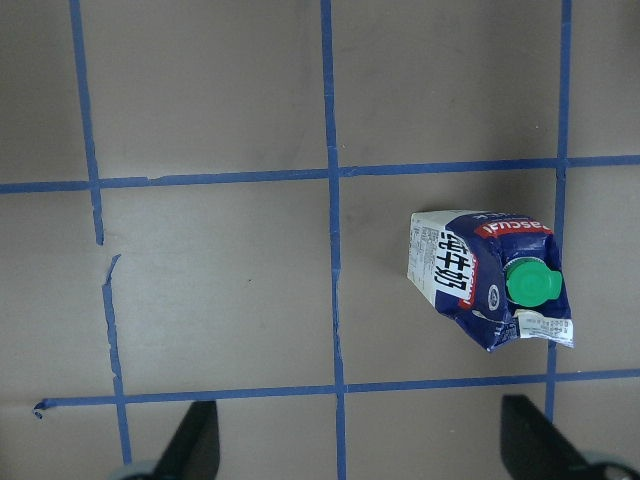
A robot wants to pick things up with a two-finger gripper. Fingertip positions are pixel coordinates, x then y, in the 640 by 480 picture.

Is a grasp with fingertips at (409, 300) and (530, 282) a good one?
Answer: No

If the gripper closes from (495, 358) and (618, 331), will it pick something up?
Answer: No

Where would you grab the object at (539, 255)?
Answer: [[451, 335], [575, 304]]

